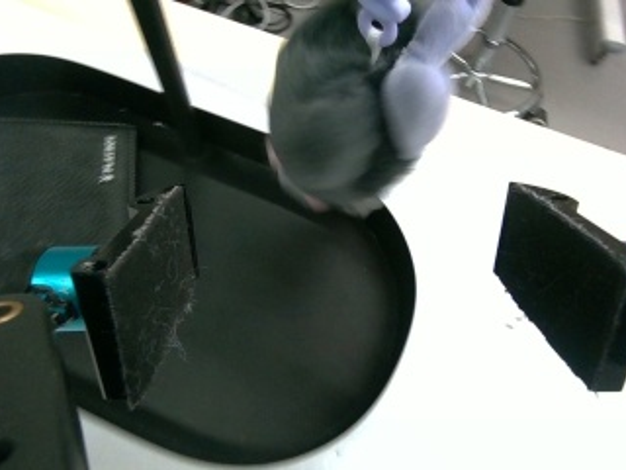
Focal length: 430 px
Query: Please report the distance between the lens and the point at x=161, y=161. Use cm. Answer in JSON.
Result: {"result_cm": 24.8}
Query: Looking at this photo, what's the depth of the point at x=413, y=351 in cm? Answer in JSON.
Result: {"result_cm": 21.1}
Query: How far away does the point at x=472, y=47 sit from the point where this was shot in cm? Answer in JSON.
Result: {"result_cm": 109.3}
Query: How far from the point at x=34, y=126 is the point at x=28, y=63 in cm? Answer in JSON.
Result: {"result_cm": 4.6}
